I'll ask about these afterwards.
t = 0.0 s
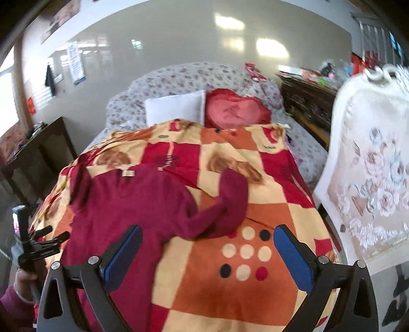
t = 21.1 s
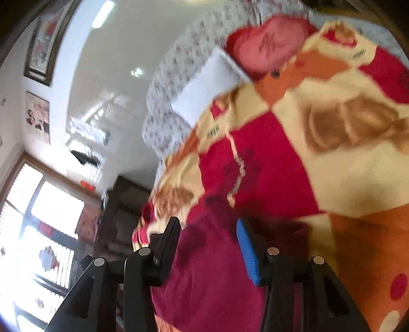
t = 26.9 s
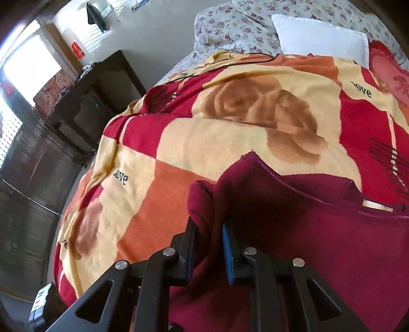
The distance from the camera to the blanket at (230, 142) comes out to 16.9 centimeters.
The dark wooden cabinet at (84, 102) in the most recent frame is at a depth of 131.8 centimeters.
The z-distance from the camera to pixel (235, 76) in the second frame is 56.9 centimeters.
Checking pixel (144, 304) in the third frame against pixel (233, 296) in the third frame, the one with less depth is pixel (144, 304) in the third frame.
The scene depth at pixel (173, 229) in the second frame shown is 10.0 centimeters.
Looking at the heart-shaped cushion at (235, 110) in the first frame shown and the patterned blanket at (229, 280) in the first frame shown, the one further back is the heart-shaped cushion.
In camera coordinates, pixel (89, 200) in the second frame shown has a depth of 201.3 centimeters.
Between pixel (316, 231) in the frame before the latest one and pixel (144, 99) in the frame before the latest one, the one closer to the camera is pixel (316, 231) in the frame before the latest one.
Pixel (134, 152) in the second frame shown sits 150.6 centimeters from the camera.
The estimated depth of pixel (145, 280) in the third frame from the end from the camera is 27.8 centimeters.
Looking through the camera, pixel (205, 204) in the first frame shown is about 43.6 centimeters away.
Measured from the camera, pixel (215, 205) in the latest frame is 11.0 centimeters away.
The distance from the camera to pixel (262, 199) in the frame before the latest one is 21.2 centimeters.
